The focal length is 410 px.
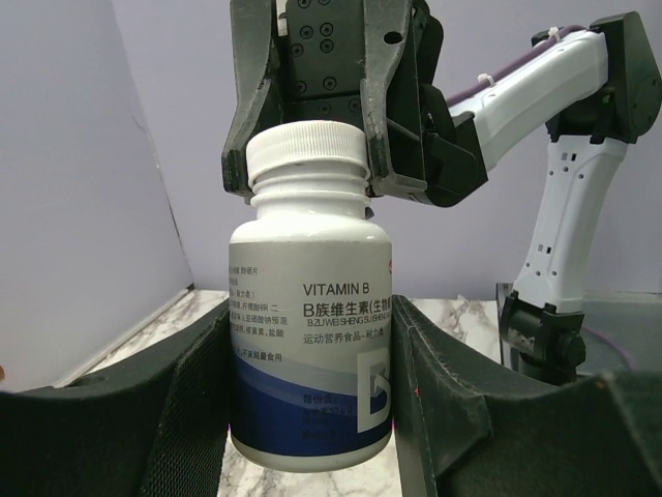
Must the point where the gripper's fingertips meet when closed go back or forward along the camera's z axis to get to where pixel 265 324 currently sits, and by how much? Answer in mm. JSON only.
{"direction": "back", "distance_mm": 44}

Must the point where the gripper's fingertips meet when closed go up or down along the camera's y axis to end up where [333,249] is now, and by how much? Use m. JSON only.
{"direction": "up", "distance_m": 0.020}

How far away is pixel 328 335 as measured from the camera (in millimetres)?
103

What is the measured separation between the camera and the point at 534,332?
464 mm

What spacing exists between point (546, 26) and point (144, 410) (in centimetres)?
77.1

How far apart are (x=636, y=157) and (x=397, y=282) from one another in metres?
0.471

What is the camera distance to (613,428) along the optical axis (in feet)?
0.111

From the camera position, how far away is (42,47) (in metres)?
0.685

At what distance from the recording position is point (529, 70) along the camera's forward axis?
34.9cm

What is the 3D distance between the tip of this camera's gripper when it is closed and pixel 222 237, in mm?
870

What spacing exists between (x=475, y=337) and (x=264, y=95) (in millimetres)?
622

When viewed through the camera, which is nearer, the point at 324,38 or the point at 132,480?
the point at 132,480

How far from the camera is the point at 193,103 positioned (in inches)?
33.75

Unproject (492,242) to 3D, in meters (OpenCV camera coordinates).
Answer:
(0.306, -0.022, 0.783)

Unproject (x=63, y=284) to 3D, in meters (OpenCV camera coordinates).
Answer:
(-0.492, 0.055, 0.728)

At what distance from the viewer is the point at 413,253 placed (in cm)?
84.0

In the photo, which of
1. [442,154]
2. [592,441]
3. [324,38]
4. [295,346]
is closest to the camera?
[592,441]

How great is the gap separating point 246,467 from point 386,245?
47.6 centimetres

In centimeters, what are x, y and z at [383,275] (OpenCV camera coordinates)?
(1.4, 0.6, 11.5)

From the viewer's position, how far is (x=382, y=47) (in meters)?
0.162

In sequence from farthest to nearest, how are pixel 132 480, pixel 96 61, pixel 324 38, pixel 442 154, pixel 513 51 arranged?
pixel 96 61 → pixel 513 51 → pixel 442 154 → pixel 324 38 → pixel 132 480

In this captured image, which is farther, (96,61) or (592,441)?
(96,61)

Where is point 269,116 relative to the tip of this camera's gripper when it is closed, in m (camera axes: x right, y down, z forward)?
(-0.018, -0.071, 0.004)

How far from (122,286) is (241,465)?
0.524 meters

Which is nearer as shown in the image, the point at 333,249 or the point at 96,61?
the point at 333,249

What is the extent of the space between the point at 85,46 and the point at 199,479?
0.919 meters

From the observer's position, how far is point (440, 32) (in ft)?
0.952
